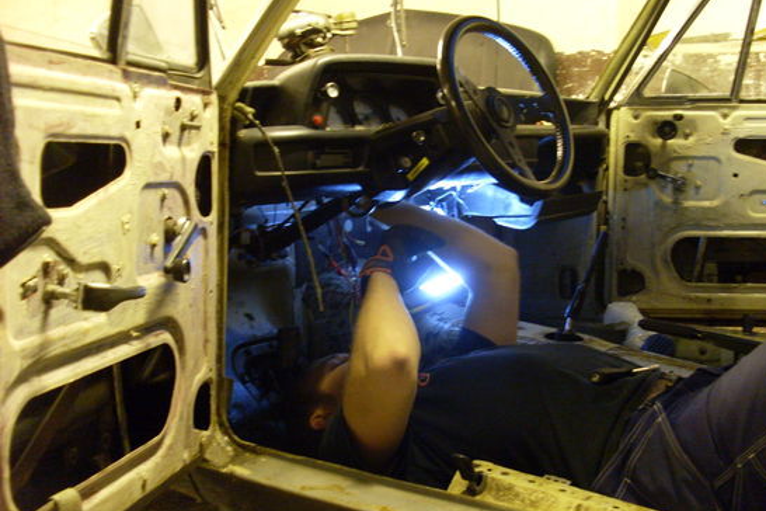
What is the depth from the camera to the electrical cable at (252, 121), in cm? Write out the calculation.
Edges: (237, 102), (324, 304)
True span across the view ~ 36.5 cm
Span in the image = sqrt((324 - 237)**2 + (304 - 102)**2) = 220 px
Focal length ~ 990 px
Distance from the camera = focal length * true span / span in the image = 990 * 36.5 / 220 = 164.2 cm
